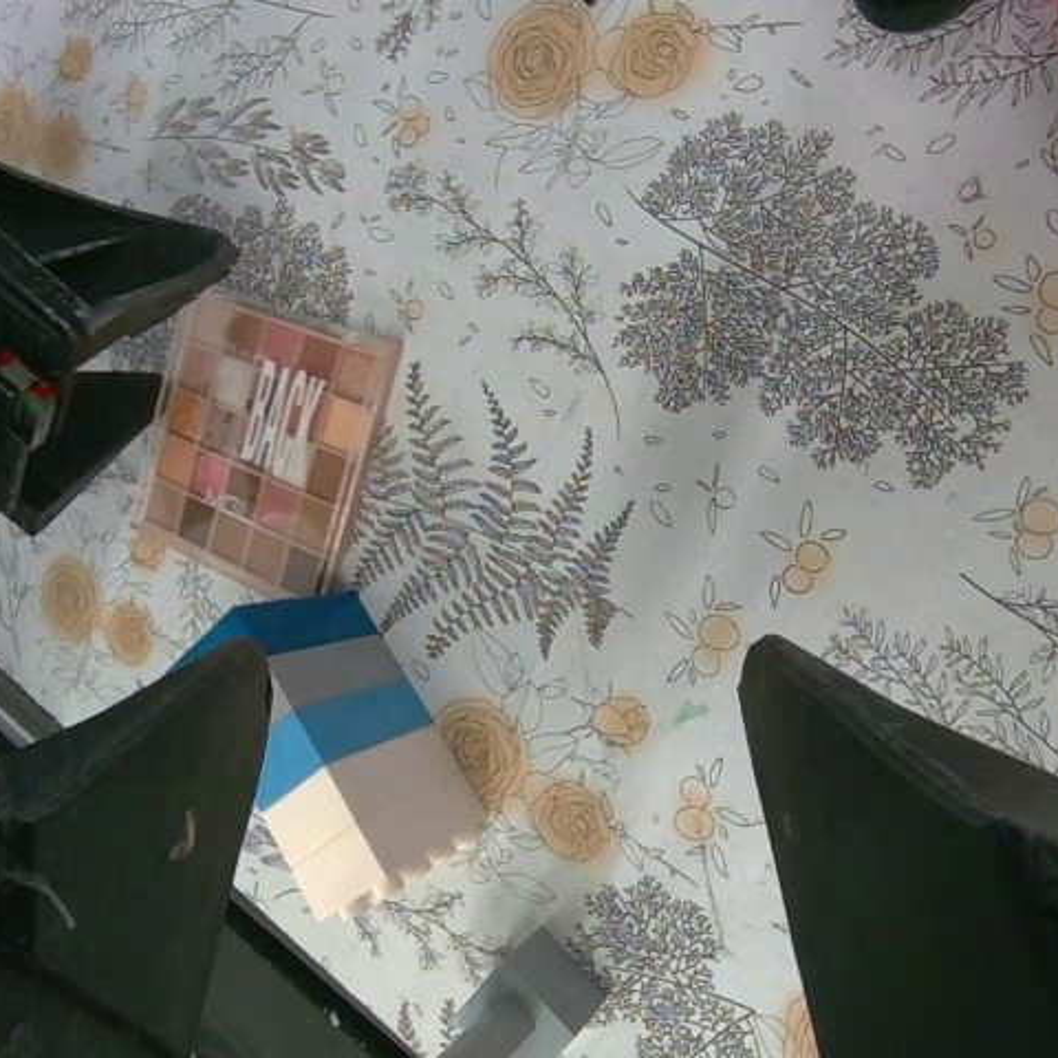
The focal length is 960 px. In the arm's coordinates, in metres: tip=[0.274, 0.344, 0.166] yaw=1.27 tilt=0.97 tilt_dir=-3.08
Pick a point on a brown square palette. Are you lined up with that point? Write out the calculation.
Brown square palette: pixel (276, 391)
Going straight down, the gripper lands at: (754, 599)
Offset right in the image ≈ -0.184 m
Offset up in the image ≈ 0.077 m
Image right, in the arm's axes = (cos(yaw), sin(yaw)) = (cos(1.27), sin(1.27)) = (0.296, 0.955)
Image up, in the arm's axes = (-sin(yaw), cos(yaw)) = (-0.955, 0.296)
Move = offset right * image right + offset up * image up = -0.184 * (0.296, 0.955) + 0.077 * (-0.955, 0.296) = (-0.128, -0.153) m
New position = tip + move = (0.274, 0.344) + (-0.128, -0.153) = (0.146, 0.191) m
Distance to move = sqrt((-0.128)^2 + (-0.153)^2) = 0.199 m
Lined up (within 0.02 m)? 0.199 >= 0.02, so no
